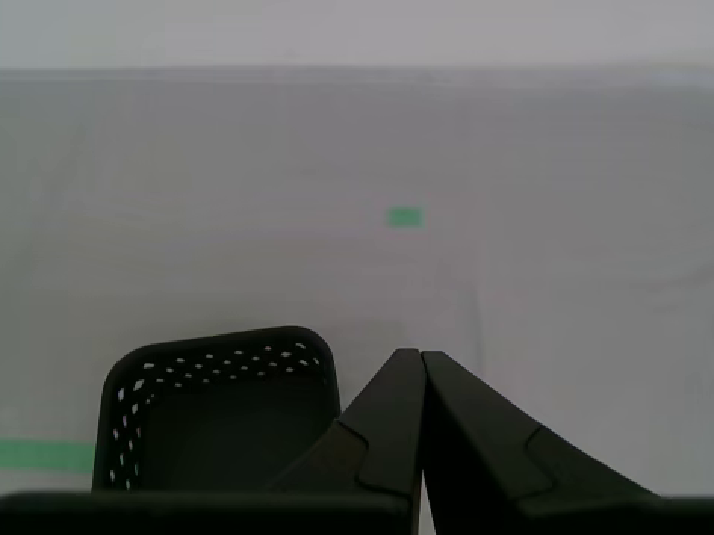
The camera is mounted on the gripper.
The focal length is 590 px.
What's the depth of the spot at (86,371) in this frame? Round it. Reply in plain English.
Maybe 0.42 m.
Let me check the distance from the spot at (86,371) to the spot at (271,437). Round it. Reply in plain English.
0.14 m or so.
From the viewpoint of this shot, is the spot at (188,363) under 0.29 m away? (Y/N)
N.
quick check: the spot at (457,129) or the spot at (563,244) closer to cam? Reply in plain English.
The spot at (563,244), it seems.
